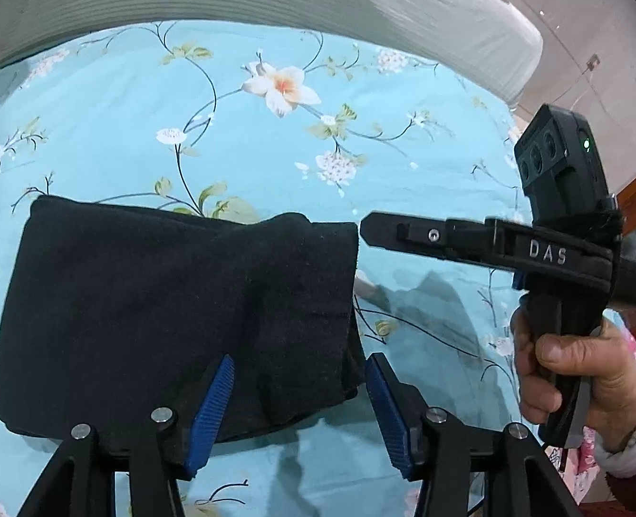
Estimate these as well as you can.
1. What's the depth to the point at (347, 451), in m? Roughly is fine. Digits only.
0.18
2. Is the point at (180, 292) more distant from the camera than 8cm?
Yep
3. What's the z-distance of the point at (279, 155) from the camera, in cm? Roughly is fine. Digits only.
30
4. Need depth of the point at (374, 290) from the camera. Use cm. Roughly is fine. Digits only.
25
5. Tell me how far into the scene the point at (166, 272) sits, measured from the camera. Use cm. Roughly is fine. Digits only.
15
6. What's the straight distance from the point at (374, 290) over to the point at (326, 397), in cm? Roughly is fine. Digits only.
12
